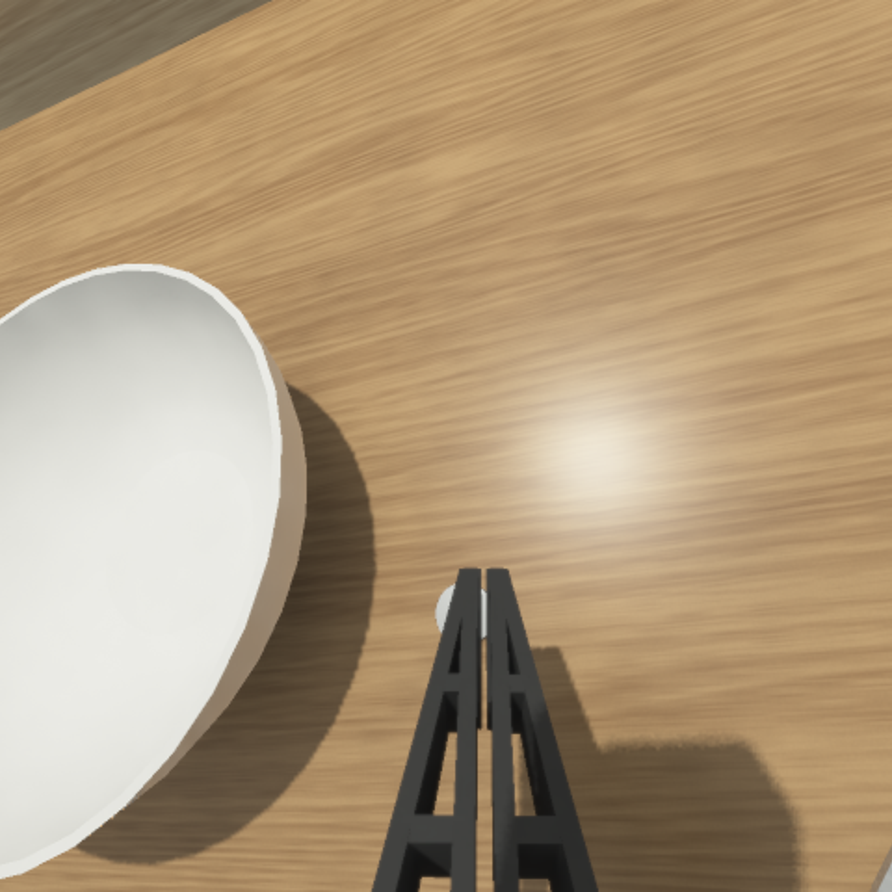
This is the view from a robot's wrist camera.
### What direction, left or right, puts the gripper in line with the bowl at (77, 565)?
left

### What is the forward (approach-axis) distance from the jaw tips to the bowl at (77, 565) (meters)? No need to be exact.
0.07 meters

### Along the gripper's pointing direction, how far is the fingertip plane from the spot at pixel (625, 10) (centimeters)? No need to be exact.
25 centimeters

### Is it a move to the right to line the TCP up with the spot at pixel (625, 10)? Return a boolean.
true

